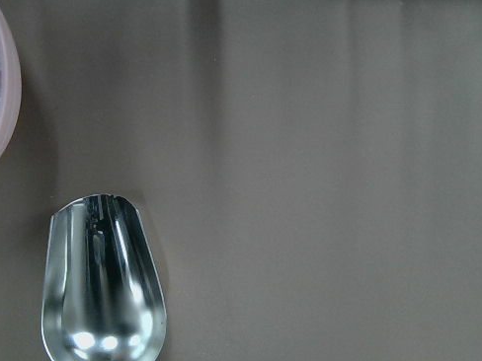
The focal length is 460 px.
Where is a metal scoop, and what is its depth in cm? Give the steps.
Pixel: (103, 298)
Opposite edges: (41, 325), (165, 325)
Size in pixels = 165 − 41 = 124 px
Actual size ≈ 9.6 cm
Depth = focal length × actual size / size in pixels = 460 × 9.6 / 124 = 35.6 cm
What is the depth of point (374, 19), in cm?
35.5
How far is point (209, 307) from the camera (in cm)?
39.1
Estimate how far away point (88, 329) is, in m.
0.358
